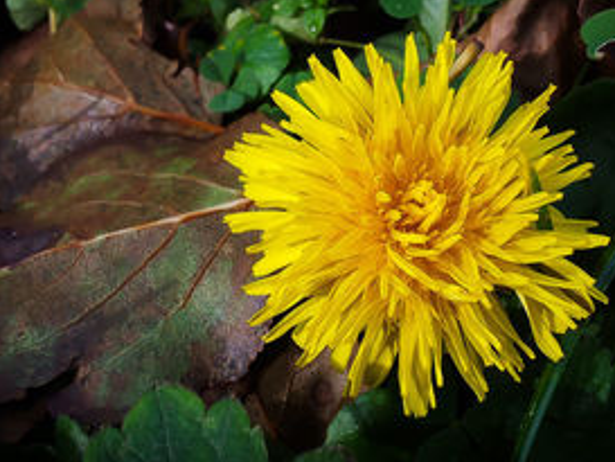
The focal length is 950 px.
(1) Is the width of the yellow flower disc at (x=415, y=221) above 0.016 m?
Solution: Yes
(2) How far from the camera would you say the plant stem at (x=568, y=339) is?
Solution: Approximately 10.2 cm
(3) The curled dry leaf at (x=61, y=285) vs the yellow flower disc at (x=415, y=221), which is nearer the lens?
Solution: The yellow flower disc
